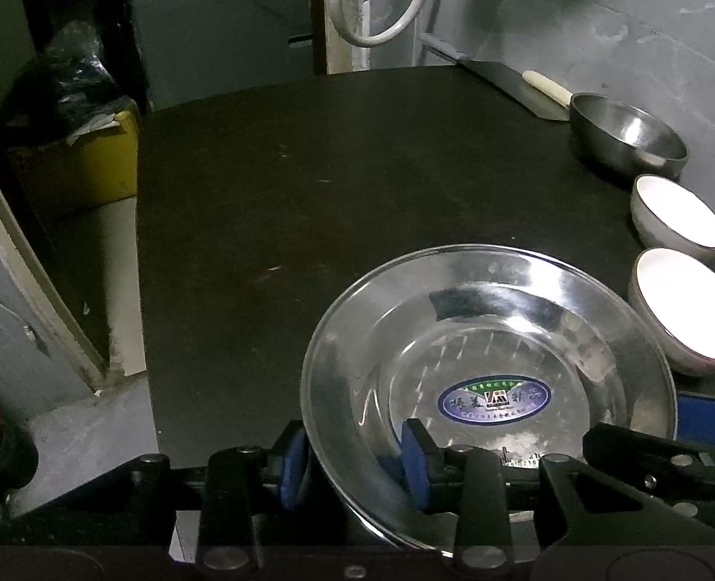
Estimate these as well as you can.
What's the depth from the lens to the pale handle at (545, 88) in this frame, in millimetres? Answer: 466 millimetres
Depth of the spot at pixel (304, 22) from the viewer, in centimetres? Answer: 96.0 centimetres
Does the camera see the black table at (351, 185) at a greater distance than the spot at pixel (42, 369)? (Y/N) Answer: N
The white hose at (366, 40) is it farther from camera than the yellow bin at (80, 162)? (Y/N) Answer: N
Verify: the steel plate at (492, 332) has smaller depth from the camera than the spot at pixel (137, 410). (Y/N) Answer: Y
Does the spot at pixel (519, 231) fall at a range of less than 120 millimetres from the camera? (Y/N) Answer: N
